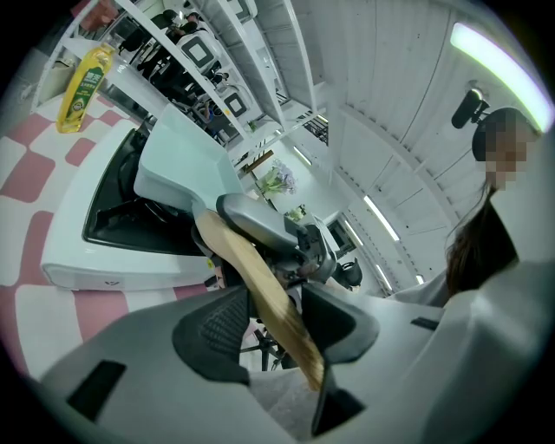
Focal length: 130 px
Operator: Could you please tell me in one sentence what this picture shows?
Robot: A gripper holds a long wooden object near a white and black appliance with a pale container on it, on a table with a pink and white checked cover.
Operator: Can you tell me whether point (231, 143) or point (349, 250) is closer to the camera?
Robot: Of point (231, 143) and point (349, 250), nearest the camera position is point (231, 143).
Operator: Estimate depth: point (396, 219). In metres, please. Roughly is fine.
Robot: The distance between the camera and point (396, 219) comes out to 2.4 meters.
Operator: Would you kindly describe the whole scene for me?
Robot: This is a tilted wide-angle view of a large indoor space with a white ceiling and bright strip lights. In front, a gripper holds a wooden object beside a white and black appliance on a pink and white checked surface, with a yellow bottle nearby. A person with long dark hair and a blurred face is on the right, and there are flowers and white frames in the background.
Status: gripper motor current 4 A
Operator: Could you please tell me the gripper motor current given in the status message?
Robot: It is 4 A.
